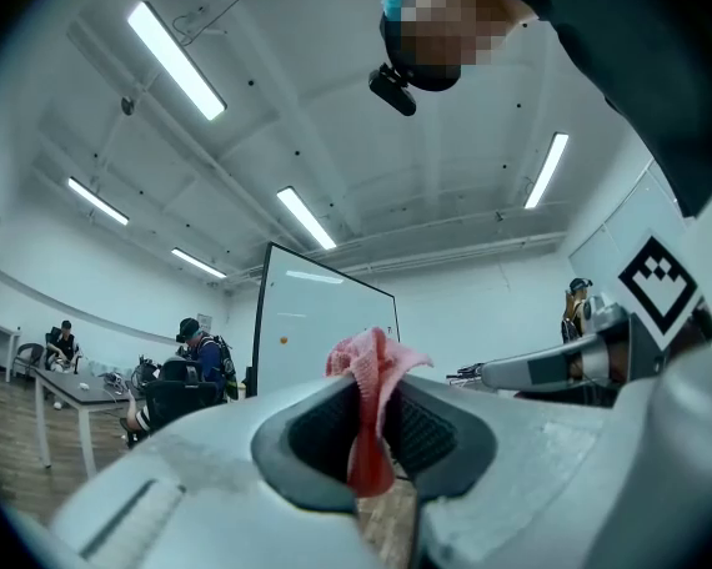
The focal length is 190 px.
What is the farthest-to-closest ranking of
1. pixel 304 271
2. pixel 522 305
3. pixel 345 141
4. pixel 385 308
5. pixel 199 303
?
1. pixel 199 303
2. pixel 522 305
3. pixel 345 141
4. pixel 385 308
5. pixel 304 271

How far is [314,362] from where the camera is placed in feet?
2.801

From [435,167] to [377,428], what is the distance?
3113 millimetres

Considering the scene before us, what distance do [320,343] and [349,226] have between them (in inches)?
114.97

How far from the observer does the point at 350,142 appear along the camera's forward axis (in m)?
2.052

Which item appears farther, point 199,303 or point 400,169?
point 199,303

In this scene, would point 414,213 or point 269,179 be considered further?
point 414,213

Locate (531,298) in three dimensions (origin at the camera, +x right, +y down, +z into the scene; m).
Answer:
(3.147, 0.283, 2.648)

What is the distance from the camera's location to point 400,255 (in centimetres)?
345.0

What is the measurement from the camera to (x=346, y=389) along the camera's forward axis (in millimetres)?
87

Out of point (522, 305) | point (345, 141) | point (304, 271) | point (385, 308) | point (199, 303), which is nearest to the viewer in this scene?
point (304, 271)

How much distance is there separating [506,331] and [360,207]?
10.935ft

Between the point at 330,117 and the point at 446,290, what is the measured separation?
3.172 metres

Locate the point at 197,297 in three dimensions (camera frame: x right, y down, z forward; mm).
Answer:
(-4007, 359, 3996)

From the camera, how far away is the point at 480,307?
9.637 ft

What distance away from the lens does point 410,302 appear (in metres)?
3.343

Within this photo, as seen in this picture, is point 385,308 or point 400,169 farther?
point 400,169

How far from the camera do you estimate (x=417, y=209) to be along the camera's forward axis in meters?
3.157

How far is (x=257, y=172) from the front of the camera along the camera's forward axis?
231.8cm

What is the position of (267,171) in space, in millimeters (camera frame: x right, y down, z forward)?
(-1277, -1622, 2326)

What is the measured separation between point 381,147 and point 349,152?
17.14 inches

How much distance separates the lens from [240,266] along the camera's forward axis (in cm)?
419.8

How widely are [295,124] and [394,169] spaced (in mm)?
1460
